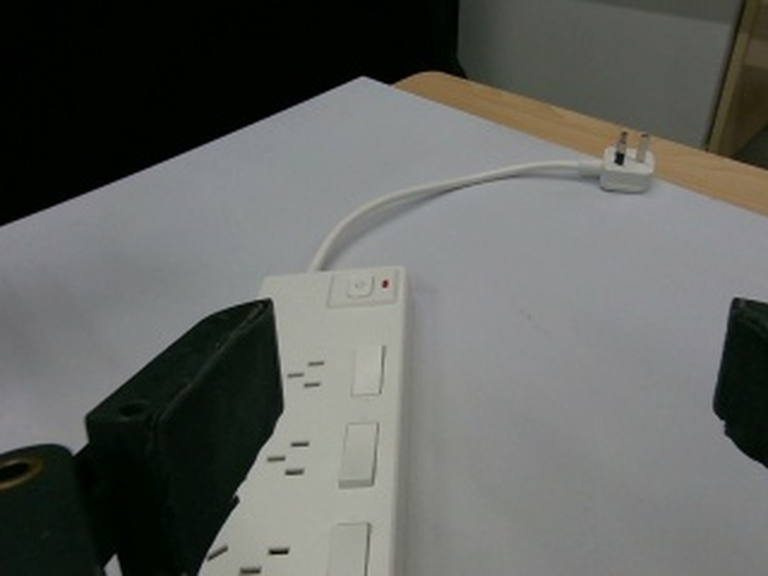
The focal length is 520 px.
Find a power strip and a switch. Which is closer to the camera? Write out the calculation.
Power strip: at (313, 522), depth ≈ 19.5 cm
Switch: at (363, 433), depth ≈ 22.1 cm
Comparison: 19.5 < 22.1
Answer: power strip
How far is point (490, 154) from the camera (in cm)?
43.4
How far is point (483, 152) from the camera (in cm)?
43.7
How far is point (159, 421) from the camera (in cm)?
6.1
